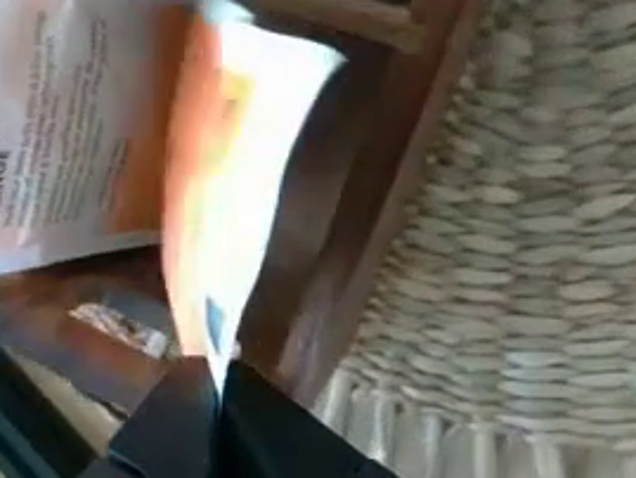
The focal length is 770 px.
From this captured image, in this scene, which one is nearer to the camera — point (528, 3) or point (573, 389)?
point (528, 3)

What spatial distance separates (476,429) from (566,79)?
8.7 centimetres

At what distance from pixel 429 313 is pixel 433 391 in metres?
0.021

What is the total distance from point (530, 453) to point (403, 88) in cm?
11.1

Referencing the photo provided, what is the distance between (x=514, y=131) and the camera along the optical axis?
0.179 m

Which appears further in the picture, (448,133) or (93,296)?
(448,133)

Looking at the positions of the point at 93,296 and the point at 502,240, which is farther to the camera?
the point at 502,240

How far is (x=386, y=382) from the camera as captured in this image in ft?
0.676

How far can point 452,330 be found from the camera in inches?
7.75

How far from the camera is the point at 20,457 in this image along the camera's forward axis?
0.766ft

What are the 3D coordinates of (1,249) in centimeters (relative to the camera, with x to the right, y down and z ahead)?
(-6.1, 0.2, 14.0)

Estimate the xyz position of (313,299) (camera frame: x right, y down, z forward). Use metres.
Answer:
(-0.001, 0.011, 0.146)

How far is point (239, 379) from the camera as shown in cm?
9.6

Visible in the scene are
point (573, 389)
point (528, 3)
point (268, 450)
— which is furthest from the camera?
point (573, 389)

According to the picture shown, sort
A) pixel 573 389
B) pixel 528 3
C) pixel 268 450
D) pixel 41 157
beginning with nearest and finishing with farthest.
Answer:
pixel 268 450 < pixel 41 157 < pixel 528 3 < pixel 573 389

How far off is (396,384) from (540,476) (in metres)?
0.041

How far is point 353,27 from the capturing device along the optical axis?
0.127m

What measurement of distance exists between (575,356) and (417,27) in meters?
0.098

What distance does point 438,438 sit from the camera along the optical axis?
20.7cm

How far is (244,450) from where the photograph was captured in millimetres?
82

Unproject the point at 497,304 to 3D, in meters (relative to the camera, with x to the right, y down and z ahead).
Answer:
(0.041, 0.015, 0.192)

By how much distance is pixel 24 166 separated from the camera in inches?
5.28

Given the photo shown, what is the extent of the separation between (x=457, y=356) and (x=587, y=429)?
0.109 feet
